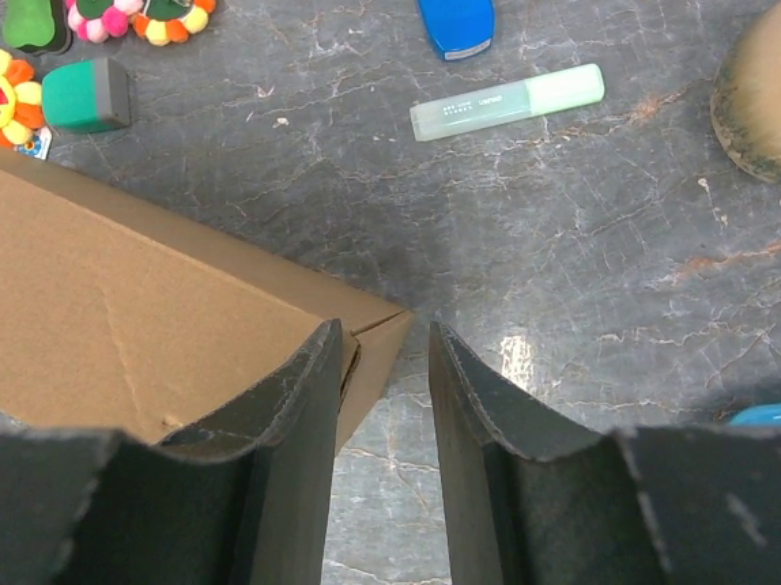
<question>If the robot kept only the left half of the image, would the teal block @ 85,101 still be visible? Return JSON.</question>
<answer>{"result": "yes"}</answer>
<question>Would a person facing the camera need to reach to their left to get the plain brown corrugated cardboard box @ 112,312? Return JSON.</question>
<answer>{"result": "no"}</answer>
